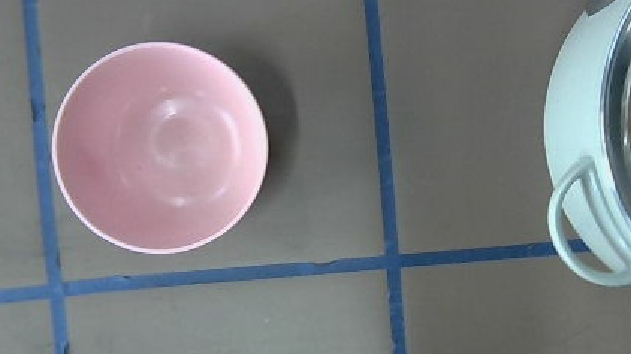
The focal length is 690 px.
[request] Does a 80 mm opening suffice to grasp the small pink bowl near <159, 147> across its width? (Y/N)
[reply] N
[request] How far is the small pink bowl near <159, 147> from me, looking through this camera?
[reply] 48.4 cm
